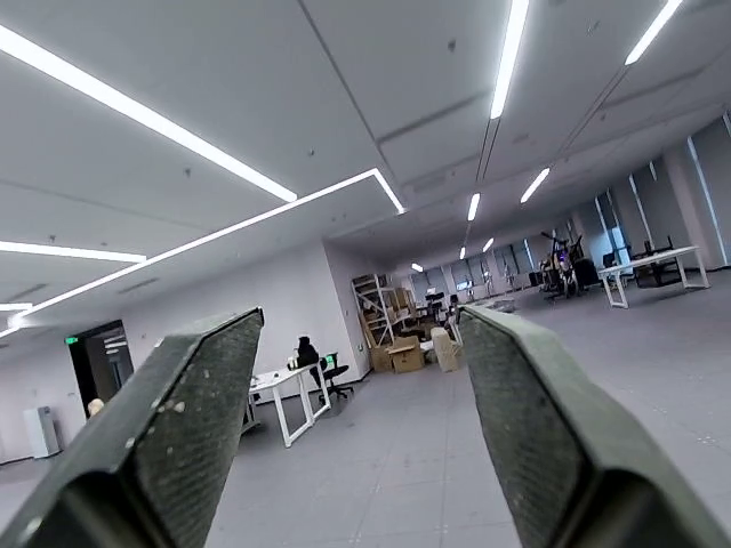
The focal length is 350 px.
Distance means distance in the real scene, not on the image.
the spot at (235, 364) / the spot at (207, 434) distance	0.7 inches
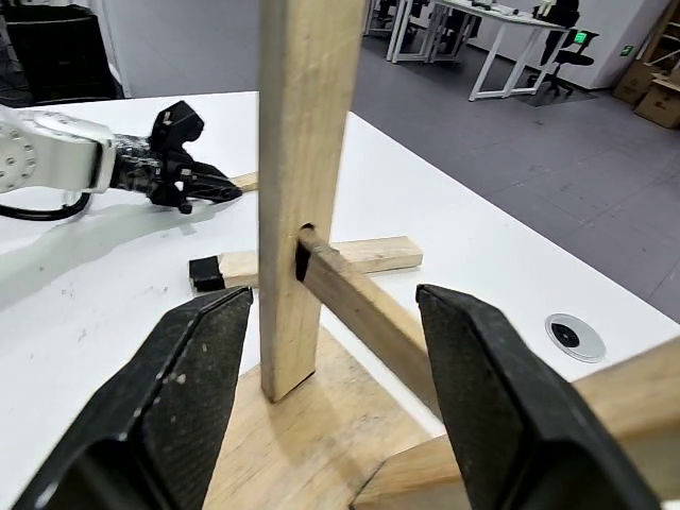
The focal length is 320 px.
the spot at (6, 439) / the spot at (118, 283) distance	5.5 inches
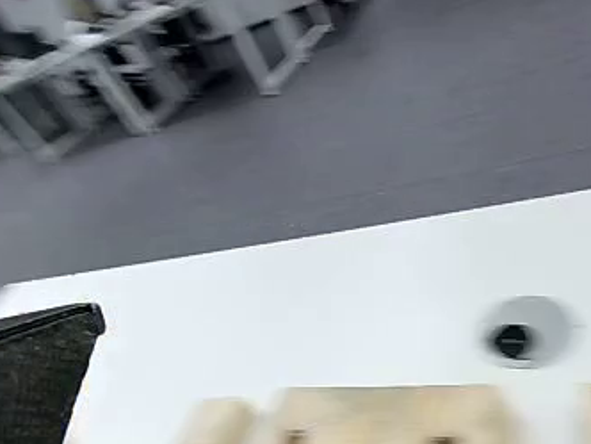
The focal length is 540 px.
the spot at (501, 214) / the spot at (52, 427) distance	15.4 inches
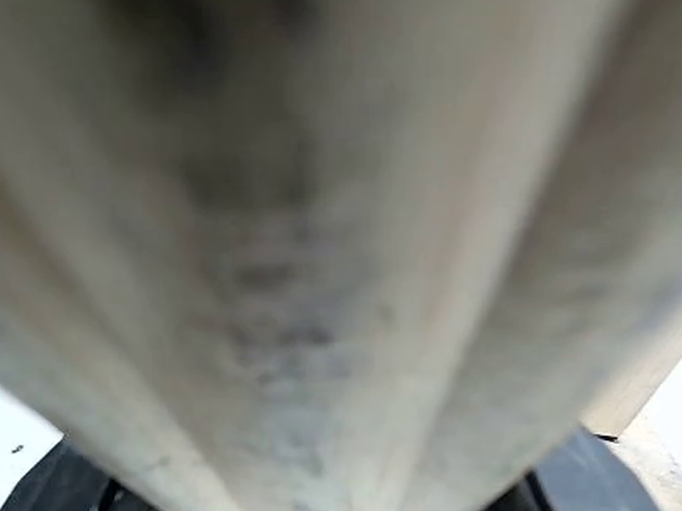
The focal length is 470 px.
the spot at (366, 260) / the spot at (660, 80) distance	0.9 inches
